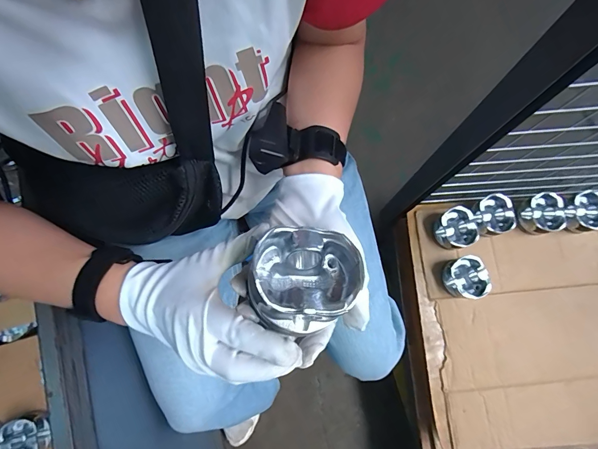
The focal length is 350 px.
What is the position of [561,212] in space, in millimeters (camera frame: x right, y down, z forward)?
(570, -26, 753)

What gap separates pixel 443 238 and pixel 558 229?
25.9cm

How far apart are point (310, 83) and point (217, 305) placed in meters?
0.239

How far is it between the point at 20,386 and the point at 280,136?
30.96 inches

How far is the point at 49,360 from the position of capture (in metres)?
0.343

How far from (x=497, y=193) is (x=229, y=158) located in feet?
2.162

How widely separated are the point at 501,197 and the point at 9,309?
1.097m

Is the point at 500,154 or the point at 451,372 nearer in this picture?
the point at 500,154

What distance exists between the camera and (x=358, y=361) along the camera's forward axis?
51.1cm

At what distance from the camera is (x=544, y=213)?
764 millimetres

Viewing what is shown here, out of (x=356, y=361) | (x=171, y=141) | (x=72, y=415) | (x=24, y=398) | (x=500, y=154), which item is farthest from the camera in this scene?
(x=24, y=398)

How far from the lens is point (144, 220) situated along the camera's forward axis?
1.033 feet

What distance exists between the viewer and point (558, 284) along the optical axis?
771mm

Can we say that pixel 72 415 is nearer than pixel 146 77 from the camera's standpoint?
No

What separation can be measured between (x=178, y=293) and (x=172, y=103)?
0.145 meters

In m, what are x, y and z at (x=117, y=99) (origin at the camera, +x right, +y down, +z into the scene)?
(-0.129, -0.088, 0.245)

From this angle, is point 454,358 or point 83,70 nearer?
point 83,70

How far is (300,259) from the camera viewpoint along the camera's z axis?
28.9 cm

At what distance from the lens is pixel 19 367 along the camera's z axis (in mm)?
720

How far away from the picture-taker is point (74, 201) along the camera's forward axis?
12.72 inches

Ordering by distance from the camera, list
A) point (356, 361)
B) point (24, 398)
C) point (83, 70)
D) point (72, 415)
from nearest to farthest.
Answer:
point (83, 70) → point (72, 415) → point (356, 361) → point (24, 398)

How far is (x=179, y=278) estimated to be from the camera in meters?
0.291

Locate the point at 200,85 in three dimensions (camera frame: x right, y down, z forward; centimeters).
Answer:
(-6.8, -9.5, 23.7)
